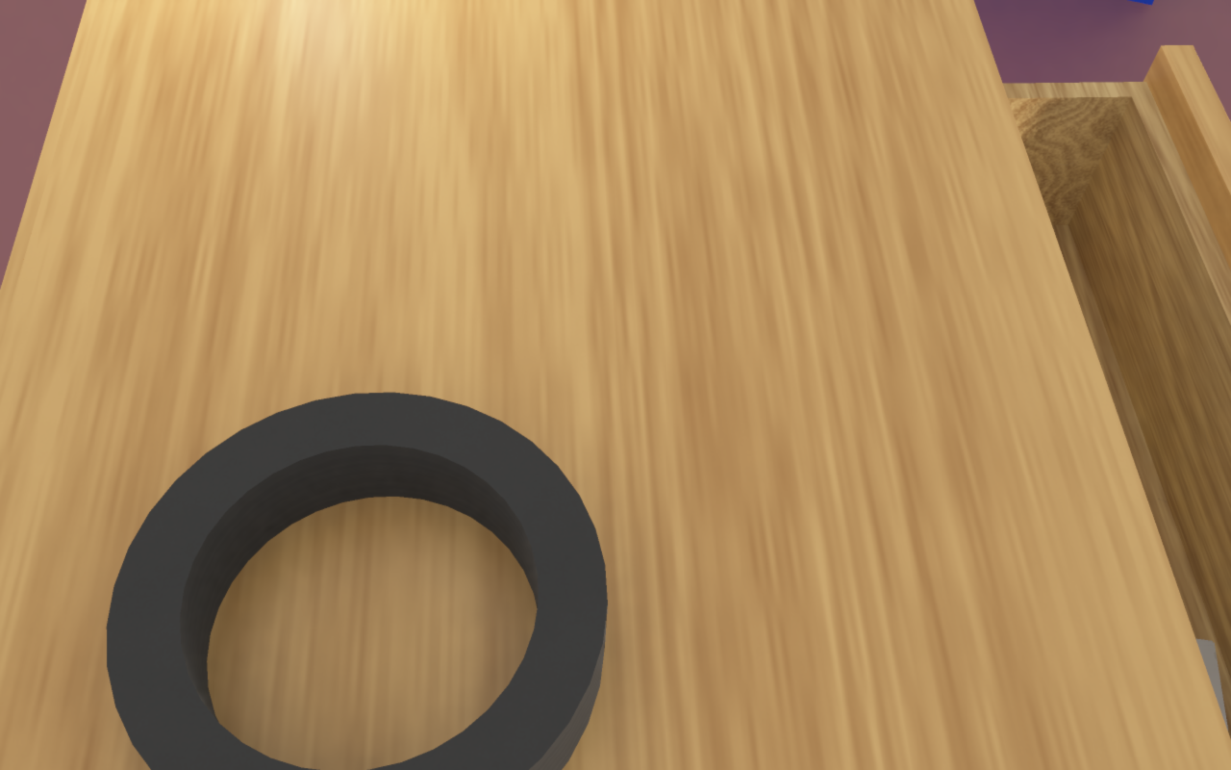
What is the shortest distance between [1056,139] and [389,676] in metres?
0.33

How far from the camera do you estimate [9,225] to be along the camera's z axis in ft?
5.82

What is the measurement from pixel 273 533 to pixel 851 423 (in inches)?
5.88

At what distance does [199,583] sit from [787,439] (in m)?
0.15

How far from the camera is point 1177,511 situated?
1.392ft

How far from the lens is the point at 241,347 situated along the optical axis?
329 mm

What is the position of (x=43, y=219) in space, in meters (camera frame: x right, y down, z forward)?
(-0.165, -0.048, 0.353)

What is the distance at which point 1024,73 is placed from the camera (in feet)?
6.69

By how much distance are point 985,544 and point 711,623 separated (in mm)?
72

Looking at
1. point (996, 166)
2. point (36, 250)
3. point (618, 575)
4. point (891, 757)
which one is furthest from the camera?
point (996, 166)

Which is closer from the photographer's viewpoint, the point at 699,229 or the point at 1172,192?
the point at 699,229

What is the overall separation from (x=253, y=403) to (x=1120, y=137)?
13.03 inches

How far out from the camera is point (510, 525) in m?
0.28

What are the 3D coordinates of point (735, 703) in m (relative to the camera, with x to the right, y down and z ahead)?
(0.027, 0.072, 0.277)

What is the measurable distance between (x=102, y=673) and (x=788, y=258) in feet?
0.69

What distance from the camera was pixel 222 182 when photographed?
364 mm

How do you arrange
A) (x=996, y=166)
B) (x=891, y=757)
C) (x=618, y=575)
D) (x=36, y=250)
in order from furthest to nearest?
(x=996, y=166) > (x=36, y=250) > (x=618, y=575) > (x=891, y=757)

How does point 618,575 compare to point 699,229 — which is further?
point 699,229

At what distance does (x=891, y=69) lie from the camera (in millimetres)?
403

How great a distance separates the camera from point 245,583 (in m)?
0.29

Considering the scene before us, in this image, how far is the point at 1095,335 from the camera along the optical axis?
1.552ft

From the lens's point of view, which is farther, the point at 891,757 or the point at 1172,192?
the point at 1172,192

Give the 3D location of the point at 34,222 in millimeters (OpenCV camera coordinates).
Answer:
(-167, -47, 352)
